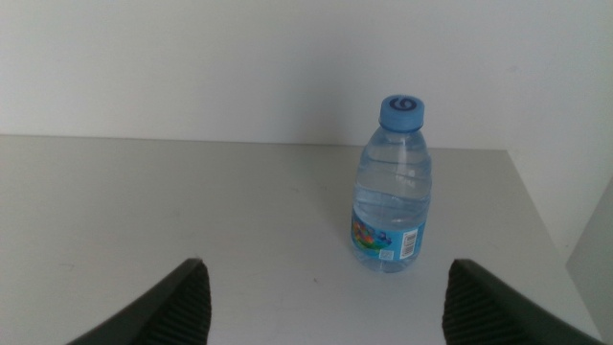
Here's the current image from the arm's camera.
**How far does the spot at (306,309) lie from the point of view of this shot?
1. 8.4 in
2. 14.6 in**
2

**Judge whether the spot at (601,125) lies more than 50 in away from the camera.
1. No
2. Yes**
1

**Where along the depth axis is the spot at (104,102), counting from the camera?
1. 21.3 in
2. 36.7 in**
1

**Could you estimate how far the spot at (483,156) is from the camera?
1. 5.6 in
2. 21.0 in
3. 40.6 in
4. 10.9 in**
2

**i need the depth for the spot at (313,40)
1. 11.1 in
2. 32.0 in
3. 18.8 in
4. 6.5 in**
3

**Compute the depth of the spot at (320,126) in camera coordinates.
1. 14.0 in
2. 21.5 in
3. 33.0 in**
2

